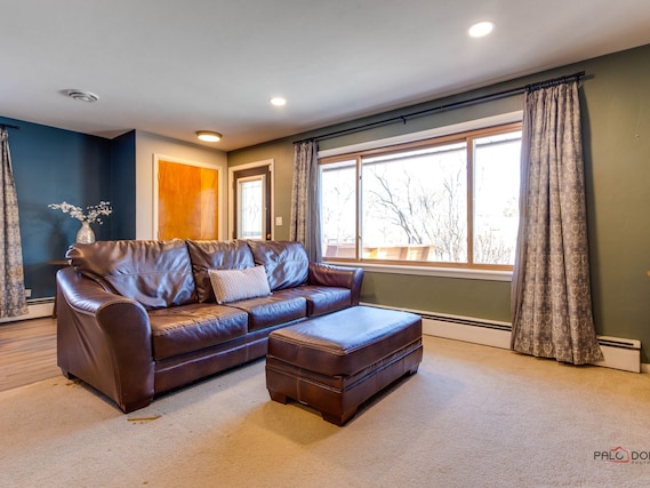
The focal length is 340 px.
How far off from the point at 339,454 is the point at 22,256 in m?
4.69

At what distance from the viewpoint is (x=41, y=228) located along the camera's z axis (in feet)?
14.8

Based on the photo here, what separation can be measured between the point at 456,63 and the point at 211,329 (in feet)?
9.13

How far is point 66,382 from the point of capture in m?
2.43

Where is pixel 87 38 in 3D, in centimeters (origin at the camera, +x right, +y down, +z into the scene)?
(-166, -144, 247)

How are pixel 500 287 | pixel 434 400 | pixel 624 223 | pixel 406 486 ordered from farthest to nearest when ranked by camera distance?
pixel 500 287 > pixel 624 223 > pixel 434 400 > pixel 406 486

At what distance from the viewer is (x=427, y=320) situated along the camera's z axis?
3.50m

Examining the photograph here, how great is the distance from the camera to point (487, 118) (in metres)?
3.13

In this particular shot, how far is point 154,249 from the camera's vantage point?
9.64 feet

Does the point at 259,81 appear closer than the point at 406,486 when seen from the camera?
No

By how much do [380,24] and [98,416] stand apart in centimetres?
293

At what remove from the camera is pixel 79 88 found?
332 centimetres

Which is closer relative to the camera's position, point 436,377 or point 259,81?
point 436,377

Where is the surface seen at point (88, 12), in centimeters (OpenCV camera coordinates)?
(-146, -144, 218)

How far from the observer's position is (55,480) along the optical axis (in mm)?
1454

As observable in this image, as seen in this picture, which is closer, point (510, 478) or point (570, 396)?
point (510, 478)

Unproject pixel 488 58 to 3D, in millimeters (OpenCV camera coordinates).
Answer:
(1301, -1468, 2663)

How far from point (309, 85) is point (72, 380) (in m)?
3.02

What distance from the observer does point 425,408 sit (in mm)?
1974

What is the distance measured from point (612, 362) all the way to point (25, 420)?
12.7 ft

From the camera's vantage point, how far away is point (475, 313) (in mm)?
3200

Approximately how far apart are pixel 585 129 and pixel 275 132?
3.47 meters

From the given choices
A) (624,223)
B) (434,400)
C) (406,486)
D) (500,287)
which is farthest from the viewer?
(500,287)
